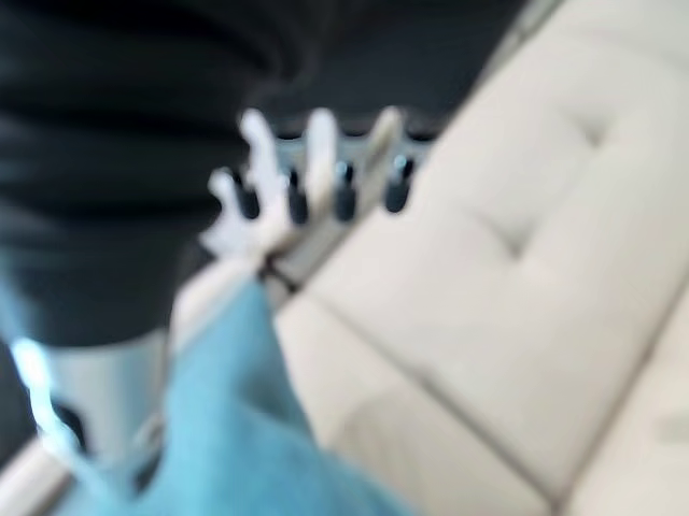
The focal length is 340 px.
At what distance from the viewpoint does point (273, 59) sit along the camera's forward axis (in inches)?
2.05

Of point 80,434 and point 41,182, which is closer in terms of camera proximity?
point 41,182

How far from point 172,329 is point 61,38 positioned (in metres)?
0.057

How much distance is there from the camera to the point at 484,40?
68 millimetres

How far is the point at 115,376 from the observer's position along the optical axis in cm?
7.2

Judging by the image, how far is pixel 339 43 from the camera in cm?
6.3

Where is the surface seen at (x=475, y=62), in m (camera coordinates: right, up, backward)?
(0.032, 0.045, -0.073)

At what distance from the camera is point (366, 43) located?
0.064 metres

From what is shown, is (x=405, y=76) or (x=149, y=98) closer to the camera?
(x=149, y=98)

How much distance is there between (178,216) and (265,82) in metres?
0.026

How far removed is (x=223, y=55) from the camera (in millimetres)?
46

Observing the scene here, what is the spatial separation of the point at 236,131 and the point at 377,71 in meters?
0.035

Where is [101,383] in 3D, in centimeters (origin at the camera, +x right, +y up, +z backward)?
(-4.7, -2.3, -7.1)

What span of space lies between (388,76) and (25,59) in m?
0.061

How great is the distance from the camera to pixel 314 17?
0.051 meters

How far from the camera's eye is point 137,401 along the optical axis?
78mm

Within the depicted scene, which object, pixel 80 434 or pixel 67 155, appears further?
pixel 80 434
